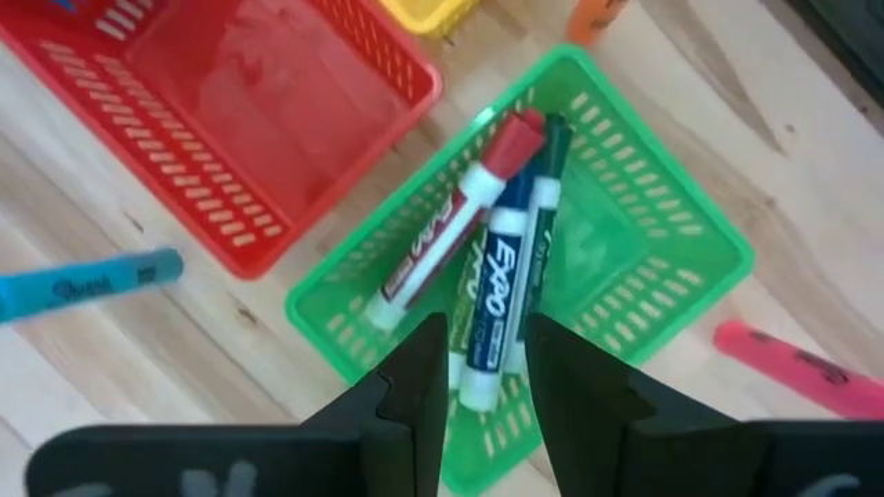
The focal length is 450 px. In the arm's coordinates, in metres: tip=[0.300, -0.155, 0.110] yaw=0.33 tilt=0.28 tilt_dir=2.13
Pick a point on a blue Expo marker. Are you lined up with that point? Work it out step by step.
Blue Expo marker: at (496, 296)
Going straight down, the gripper lands at: (480, 274)
Offset right in the picture ≈ 0.008 m
Offset up in the picture ≈ -0.009 m
Picture right, in the arm's axes = (cos(yaw), sin(yaw)) = (cos(0.33), sin(0.33)) = (0.946, 0.324)
Picture up, in the arm's axes = (-sin(yaw), cos(yaw)) = (-0.324, 0.946)
Move = offset right × picture right + offset up × picture up = 0.008 × (0.946, 0.324) + (-0.009) × (-0.324, 0.946) = (0.010, -0.006) m
New position = tip + move = (0.300, -0.155) + (0.010, -0.006) = (0.310, -0.161) m
Length of the move = √(0.010² + (-0.006)²) = 0.012 m
Lined up (within 0.02 m)? 0.012 < 0.02, so yes
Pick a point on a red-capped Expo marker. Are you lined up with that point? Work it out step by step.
Red-capped Expo marker: at (449, 228)
Going straight down, the gripper lands at: (480, 274)
Offset right in the picture ≈ -0.013 m
Offset up in the picture ≈ 0.021 m
Picture right, in the arm's axes = (cos(yaw), sin(yaw)) = (cos(0.33), sin(0.33)) = (0.946, 0.324)
Picture up, in the arm's axes = (-sin(yaw), cos(yaw)) = (-0.324, 0.946)
Move = offset right × picture right + offset up × picture up = -0.013 × (0.946, 0.324) + 0.021 × (-0.324, 0.946) = (-0.019, 0.016) m
New position = tip + move = (0.300, -0.155) + (-0.019, 0.016) = (0.281, -0.139) m
Length of the move = √((-0.019)² + 0.016²) = 0.025 m
Lined up (within 0.02 m)? 0.025 ≥ 0.02, so no
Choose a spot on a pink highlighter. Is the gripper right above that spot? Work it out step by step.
Pink highlighter: at (786, 362)
Going straight down, the gripper lands at: (480, 274)
Offset right in the picture ≈ 0.125 m
Offset up in the picture ≈ -0.032 m
Picture right, in the arm's axes = (cos(yaw), sin(yaw)) = (cos(0.33), sin(0.33)) = (0.946, 0.324)
Picture up, in the arm's axes = (-sin(yaw), cos(yaw)) = (-0.324, 0.946)
Move = offset right × picture right + offset up × picture up = 0.125 × (0.946, 0.324) + (-0.032) × (-0.324, 0.946) = (0.129, 0.010) m
New position = tip + move = (0.300, -0.155) + (0.129, 0.010) = (0.429, -0.145) m
Length of the move = √(0.129² + 0.010²) = 0.129 m
Lined up (within 0.02 m)? 0.129 ≥ 0.02, so no
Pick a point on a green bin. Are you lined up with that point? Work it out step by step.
Green bin: at (649, 262)
Going straight down, the gripper lands at: (480, 274)
Offset right in the picture ≈ 0.082 m
Offset up in the picture ≈ 0.004 m
Picture right, in the arm's axes = (cos(yaw), sin(yaw)) = (cos(0.33), sin(0.33)) = (0.946, 0.324)
Picture up, in the arm's axes = (-sin(yaw), cos(yaw)) = (-0.324, 0.946)
Move = offset right × picture right + offset up × picture up = 0.082 × (0.946, 0.324) + 0.004 × (-0.324, 0.946) = (0.076, 0.030) m
New position = tip + move = (0.300, -0.155) + (0.076, 0.030) = (0.376, -0.125) m
Length of the move = √(0.076² + 0.030²) = 0.082 m
Lined up (within 0.02 m)? 0.082 ≥ 0.02, so no
